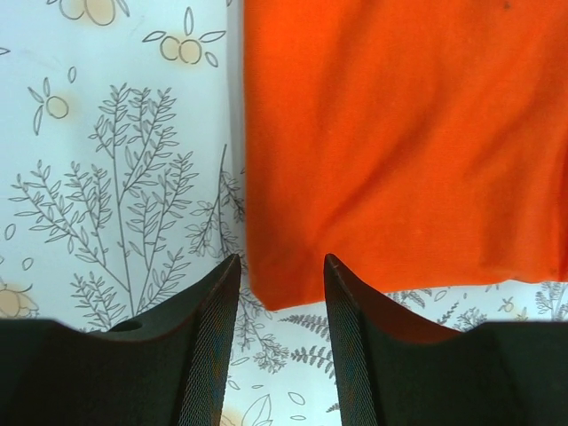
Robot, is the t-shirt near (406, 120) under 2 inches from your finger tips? No.
